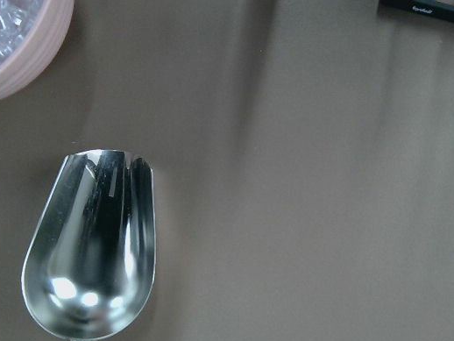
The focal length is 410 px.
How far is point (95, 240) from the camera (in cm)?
31.0
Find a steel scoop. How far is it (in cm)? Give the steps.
Location: (90, 253)
Opposite edges: (25, 260), (143, 306)
Size in pixels = √((143 − 25)² + (306 − 260)²) = 127 px
Physical size ≈ 9.5 cm
Distance = focal length × physical size / size in pixels = 410 × 9.5 / 127 = 30.7 cm
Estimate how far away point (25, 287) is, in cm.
29.7
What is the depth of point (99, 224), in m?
0.312
